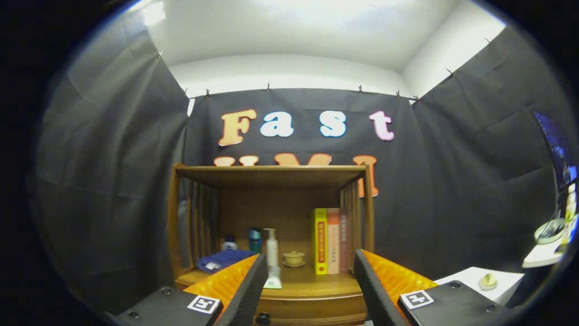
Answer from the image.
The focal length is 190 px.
> How far back from the lens is pixel (265, 178), in centimetres? Just the number.
62.1
> How far back from the lens is the teal bottle at (255, 240), in centimetres? Just the number.
70.3
> How far back from the lens is the countertop at (309, 285), in centimetres? Just the number.
45.1
> How far back from the lens is the blue cloth at (220, 259), in centimetres? Just the number.
53.9
> How far back from the lens is the drawer at (309, 310), in centimetres? Just the number.
34.7
> How far back from the lens is the orange book at (333, 240), in centimetres? Just the number.
58.9
> From the countertop at (309, 285), how far is the drawer at (309, 310), in centimetres? Just the number.
10.7
> At what distance from the camera does pixel (153, 159) appear, in centimetres? Just the number.
97.7
